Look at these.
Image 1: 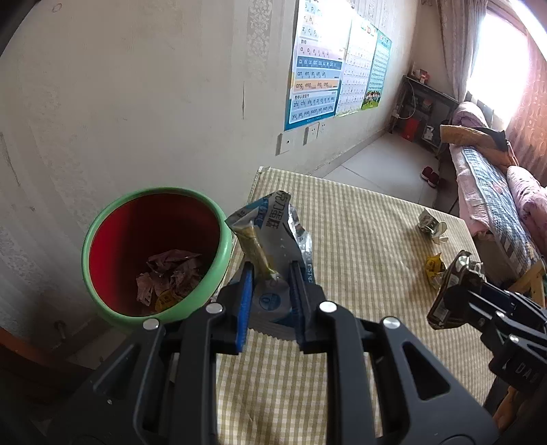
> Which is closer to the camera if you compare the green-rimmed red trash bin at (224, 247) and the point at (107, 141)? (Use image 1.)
The closer one is the green-rimmed red trash bin at (224, 247).
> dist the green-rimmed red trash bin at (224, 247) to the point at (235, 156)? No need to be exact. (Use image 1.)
My estimate is 0.43 meters.
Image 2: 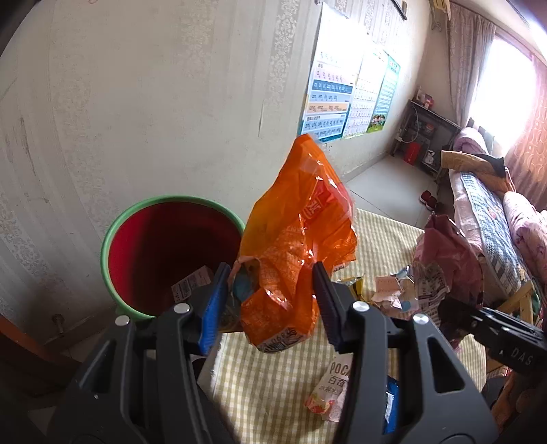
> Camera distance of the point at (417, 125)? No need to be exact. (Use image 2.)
Around 1.90 meters.
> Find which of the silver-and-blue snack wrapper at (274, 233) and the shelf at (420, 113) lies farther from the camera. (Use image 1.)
The shelf is further away.
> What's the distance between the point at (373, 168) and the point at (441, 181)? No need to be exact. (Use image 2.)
Around 1.00 meters, point to point.
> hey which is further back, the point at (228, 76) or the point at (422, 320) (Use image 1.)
The point at (228, 76) is the farther one.
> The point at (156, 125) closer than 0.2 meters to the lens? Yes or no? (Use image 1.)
No.
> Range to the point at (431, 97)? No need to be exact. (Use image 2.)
Its depth is about 1.75 meters.
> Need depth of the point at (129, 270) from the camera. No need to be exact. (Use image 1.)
Roughly 0.35 meters from the viewpoint.
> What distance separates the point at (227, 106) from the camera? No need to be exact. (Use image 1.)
Its depth is about 0.50 meters.
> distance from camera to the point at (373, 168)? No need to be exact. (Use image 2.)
About 1.75 meters.
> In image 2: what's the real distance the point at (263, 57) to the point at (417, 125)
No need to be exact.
It comes to 2.37 meters.
